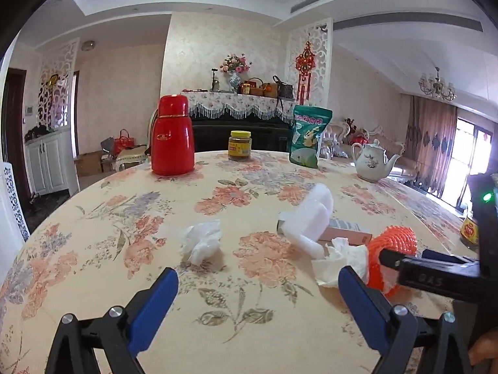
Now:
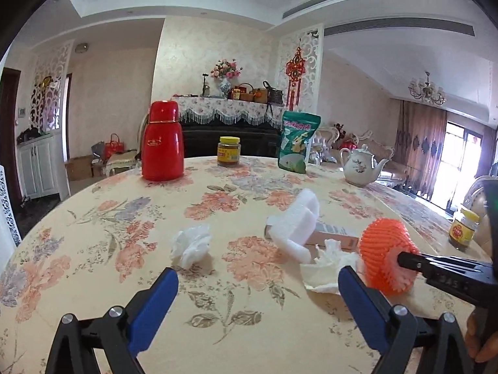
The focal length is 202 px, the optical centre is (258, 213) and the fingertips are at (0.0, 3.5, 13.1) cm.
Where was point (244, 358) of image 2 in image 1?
[254, 358]
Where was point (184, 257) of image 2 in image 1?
[194, 252]
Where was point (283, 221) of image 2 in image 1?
[296, 216]
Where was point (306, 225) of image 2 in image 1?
[319, 221]
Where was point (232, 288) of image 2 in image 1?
[244, 284]
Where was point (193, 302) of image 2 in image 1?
[204, 299]
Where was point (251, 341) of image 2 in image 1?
[261, 339]
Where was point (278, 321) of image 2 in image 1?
[289, 320]
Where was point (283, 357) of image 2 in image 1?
[294, 357]
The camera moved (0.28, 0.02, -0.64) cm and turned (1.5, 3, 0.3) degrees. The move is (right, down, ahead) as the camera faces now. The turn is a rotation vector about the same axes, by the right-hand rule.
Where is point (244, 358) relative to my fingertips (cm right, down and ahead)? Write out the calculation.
In image 1: (254, 358)
Lens distortion: too large to triangulate
Depth ≈ 14.3 cm
Right of the camera ≈ -1.3 cm
Down from the camera ≈ 12.7 cm
From the fingertips = (right, down, depth) - fingertips = (-1.3, 12.7, 14.3) - (0.0, 3.5, 13.1) = (-1.3, 9.2, 1.2) cm
If I closed now, would that point be between the fingertips? no
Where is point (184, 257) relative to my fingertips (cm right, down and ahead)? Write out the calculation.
In image 1: (194, 252)
Lens distortion: small
Corrected for the turn = (194, 252) rotated by (-1.5, -3, -0.3) degrees = (182, 259)
Parallax in x = 182 - 184 = -2 px, too small to triangulate
Depth ≈ 23.0 cm
Right of the camera ≈ -9.0 cm
Down from the camera ≈ 5.3 cm
From the fingertips = (right, down, depth) - fingertips = (-9.0, 5.3, 23.0) - (0.0, 3.5, 13.1) = (-9.0, 1.8, 9.9) cm
If I closed now, would that point be between the fingertips? no
